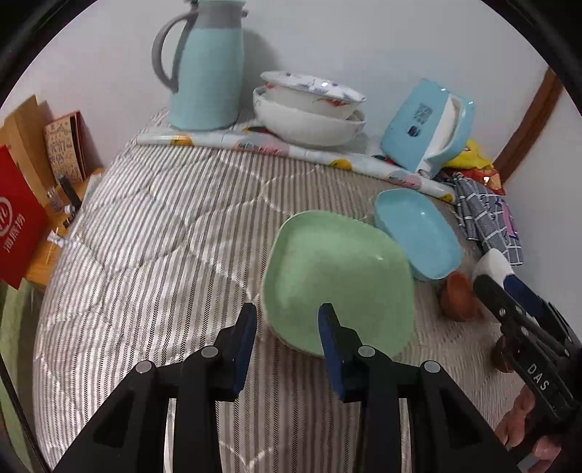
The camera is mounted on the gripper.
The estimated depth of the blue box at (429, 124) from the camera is 0.29 meters.
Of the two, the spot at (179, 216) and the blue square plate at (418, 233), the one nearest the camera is the spot at (179, 216).
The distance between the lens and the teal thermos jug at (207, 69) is 0.23 meters.
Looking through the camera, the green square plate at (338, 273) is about 0.22 meters away.
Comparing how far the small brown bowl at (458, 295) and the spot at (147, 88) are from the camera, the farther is the spot at (147, 88).
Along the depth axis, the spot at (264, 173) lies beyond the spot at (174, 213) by 0.06 meters.
